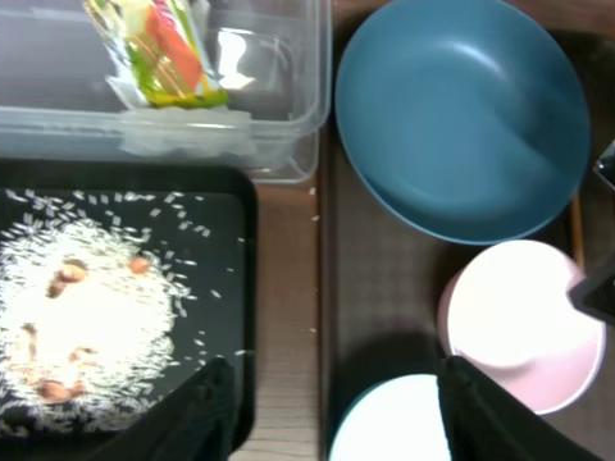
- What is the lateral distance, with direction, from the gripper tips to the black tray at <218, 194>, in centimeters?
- Left: 8.7cm
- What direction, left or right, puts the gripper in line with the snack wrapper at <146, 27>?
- Left
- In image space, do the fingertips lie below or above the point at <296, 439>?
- Above
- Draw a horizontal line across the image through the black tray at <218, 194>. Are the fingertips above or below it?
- Below
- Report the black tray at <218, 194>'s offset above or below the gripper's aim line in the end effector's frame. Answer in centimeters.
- Down: 4.1cm
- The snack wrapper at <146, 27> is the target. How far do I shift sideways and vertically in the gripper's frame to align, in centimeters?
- Left: 11.2cm, then up: 7.3cm
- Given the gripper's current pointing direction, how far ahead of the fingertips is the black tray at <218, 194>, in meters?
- 0.224m
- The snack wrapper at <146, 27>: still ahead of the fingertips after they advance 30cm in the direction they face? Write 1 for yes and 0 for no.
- 0
